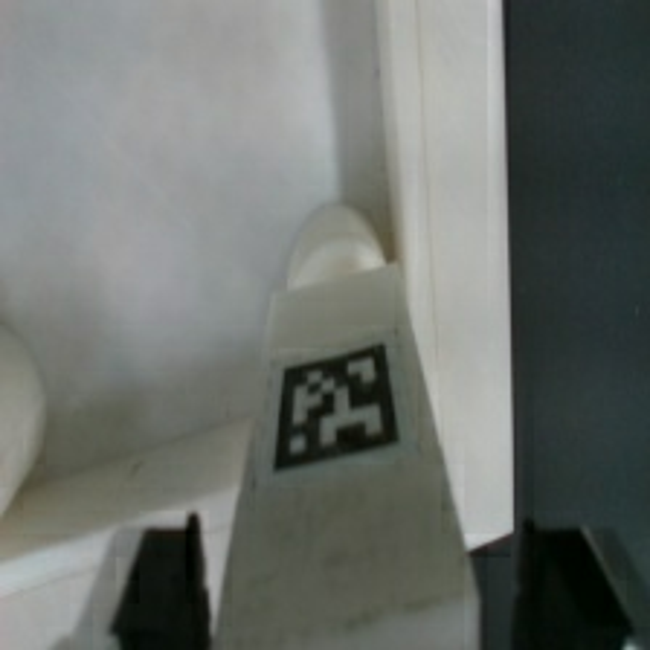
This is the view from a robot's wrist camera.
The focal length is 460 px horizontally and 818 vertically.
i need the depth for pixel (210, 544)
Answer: 13.6 cm.
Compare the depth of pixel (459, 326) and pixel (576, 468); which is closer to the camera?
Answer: Pixel (459, 326).
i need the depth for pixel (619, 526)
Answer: 17.6 cm.
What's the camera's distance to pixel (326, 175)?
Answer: 14.3 cm.
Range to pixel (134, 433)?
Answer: 15.5 cm.
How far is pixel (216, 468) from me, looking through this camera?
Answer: 14.3 cm.
